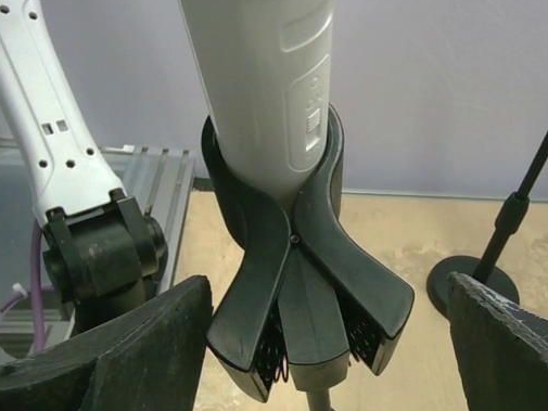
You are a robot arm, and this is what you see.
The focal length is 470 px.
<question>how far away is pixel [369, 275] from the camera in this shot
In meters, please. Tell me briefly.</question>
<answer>In this image, the depth of pixel [369, 275] is roughly 0.131 meters.</answer>
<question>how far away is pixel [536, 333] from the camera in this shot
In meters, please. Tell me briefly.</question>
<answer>In this image, the depth of pixel [536, 333] is roughly 0.084 meters.</answer>
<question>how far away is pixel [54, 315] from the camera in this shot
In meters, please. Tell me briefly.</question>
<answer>In this image, the depth of pixel [54, 315] is roughly 0.470 meters.</answer>
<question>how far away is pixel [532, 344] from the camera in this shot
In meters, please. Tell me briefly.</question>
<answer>In this image, the depth of pixel [532, 344] is roughly 0.077 meters.</answer>
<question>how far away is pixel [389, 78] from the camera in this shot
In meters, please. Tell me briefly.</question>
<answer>In this image, the depth of pixel [389, 78] is roughly 0.641 meters.</answer>
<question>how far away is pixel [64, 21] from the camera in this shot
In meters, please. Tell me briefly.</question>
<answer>In this image, the depth of pixel [64, 21] is roughly 0.613 meters.</answer>
